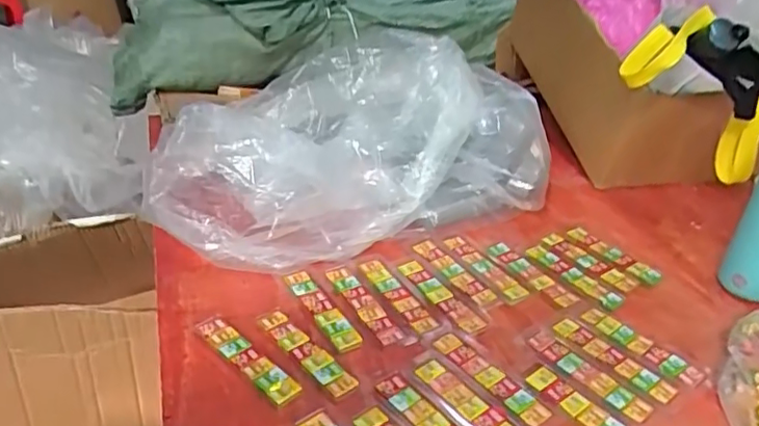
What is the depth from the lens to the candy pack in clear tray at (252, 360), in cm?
53.3
